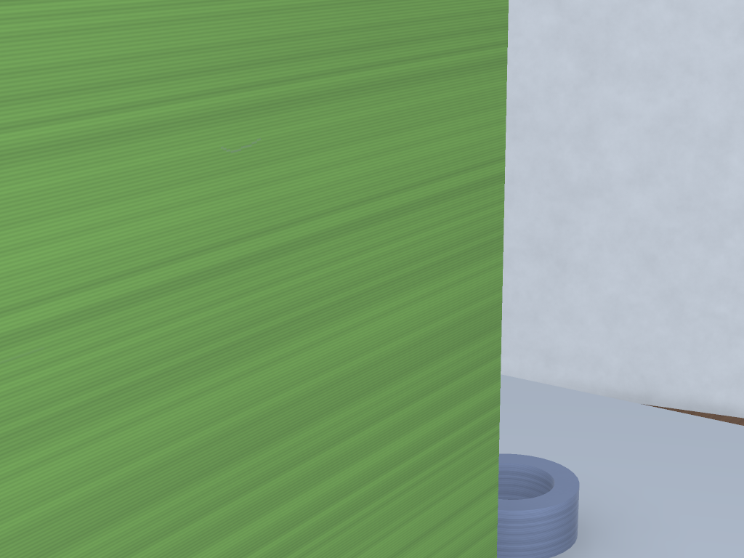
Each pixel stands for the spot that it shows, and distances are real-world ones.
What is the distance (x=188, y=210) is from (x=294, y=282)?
1.02 inches

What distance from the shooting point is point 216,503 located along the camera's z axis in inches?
7.31

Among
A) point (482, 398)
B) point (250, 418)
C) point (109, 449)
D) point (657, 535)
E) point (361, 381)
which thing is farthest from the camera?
point (657, 535)

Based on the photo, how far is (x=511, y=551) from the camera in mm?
458

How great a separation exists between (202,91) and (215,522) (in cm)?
5.9

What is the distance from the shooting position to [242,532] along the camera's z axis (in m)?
0.191

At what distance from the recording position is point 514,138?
9.420ft

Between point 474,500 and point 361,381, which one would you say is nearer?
point 361,381

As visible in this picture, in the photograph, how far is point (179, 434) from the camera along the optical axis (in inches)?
6.97

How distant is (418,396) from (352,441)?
1.9cm

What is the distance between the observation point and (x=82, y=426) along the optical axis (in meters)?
0.162

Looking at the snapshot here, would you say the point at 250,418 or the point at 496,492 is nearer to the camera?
the point at 250,418

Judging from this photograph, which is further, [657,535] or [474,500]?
[657,535]

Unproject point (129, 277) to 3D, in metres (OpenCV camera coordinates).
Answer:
(-0.029, 0.000, 0.165)

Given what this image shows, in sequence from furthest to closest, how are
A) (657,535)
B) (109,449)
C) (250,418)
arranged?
(657,535) → (250,418) → (109,449)

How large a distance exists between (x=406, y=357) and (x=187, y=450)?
0.053 metres

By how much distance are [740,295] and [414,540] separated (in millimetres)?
2631

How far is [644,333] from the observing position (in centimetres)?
286.0

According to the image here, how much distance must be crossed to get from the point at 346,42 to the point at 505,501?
29.2 centimetres

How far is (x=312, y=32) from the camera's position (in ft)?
0.618

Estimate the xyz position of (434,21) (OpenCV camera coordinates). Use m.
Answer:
(0.010, -0.040, 0.214)

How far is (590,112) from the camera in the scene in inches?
109.90

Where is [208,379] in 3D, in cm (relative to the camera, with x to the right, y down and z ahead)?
(-2.2, 1.3, 18.0)
